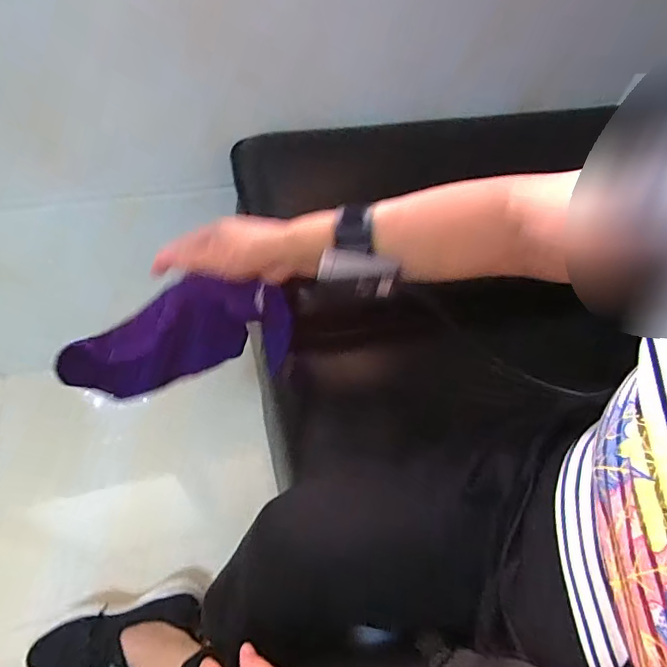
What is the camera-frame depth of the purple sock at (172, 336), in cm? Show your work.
Edges: (58, 354), (292, 317)
True span across the view ≈ 24.2 cm
Span in the image = √((292 − 58)² + (354 − 317)²) = 237 px
Focal length ≈ 470 px
Depth = focal length × true span ÷ span in the image = 470 × 24.2 ÷ 237 = 48.0 cm
